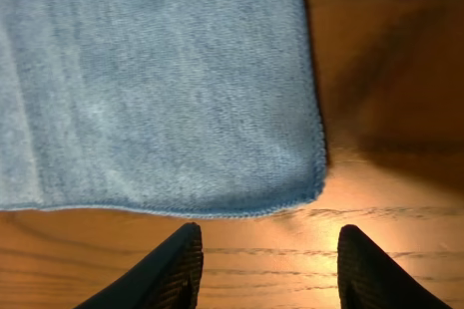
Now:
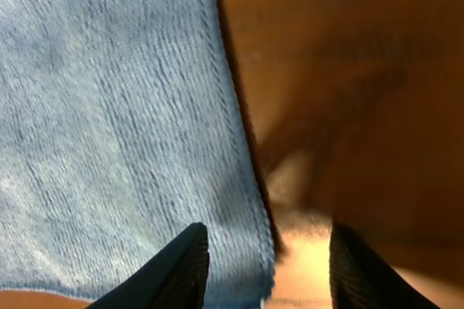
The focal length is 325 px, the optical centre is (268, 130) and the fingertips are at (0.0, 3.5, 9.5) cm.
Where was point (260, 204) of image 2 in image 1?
[318, 119]
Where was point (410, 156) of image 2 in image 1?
[443, 77]
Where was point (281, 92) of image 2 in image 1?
[344, 26]
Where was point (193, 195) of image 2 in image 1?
[261, 114]
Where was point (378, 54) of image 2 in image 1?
out of view
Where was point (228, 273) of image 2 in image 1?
[283, 181]
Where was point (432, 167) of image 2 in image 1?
[460, 86]
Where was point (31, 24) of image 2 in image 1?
out of view
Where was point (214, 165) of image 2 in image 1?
[284, 85]
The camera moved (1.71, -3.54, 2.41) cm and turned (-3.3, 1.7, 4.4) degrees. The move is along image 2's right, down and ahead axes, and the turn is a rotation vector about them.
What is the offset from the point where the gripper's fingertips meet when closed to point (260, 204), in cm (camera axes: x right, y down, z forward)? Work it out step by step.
Match in image 1: (318, 119)
Lens distortion: small
Corrected for the turn = (318, 119) rotated by (3.3, -1.7, -4.4) degrees = (307, 97)
Disparity in y = 97 - 204 = -107 px
Pixels from centre = 97 - 130 = -33 px
Depth = (focal length × move down - pixels from centre × move ahead) / disparity = (325 × (-3.54) - (-33) × 2.41) / (-107) = (-1150.5 - (-79.53)) / (-107) = -1070.97 / (-107) = 10.0 cm
Right of the camera = (x - centre x) × depth / focal length = (260 - 268) × 10.0 / 325 = -0.2 cm
Down from the camera = (y - centre y) × depth / focal length = (204 - 130) × 10.0 / 325 = 2.3 cm
From the fingertips = (right, down, depth) - fingertips = (-0.2, 2.3, 10.0) - (0.0, 3.5, 9.5) = (-0.2, -1.2, 0.5) cm
Between the fingers? maybe
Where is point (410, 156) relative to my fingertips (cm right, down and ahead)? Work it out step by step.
Match in image 1: (443, 77)
Lens distortion: small
Corrected for the turn = (443, 77) rotated by (3.3, -1.7, -4.4) degrees = (428, 46)
Disparity in y = 46 - 156 = -110 px
Pixels from centre = 46 - 130 = -84 px
Depth = (focal length × move down - pixels from centre × move ahead) / disparity = (325 × (-3.54) - (-84) × 2.41) / (-110) = (-1150.5 - (-202.44)) / (-110) = -948.06 / (-110) = 8.6 cm
Right of the camera = (x - centre x) × depth / focal length = (410 - 268) × 8.6 / 325 = 3.8 cm
Down from the camera = (y - centre y) × depth / focal length = (156 - 130) × 8.6 / 325 = 0.7 cm
From the fingertips = (right, down, depth) - fingertips = (3.8, 0.7, 8.6) - (0.0, 3.5, 9.5) = (3.8, -2.8, -0.9) cm
Between the fingers? no
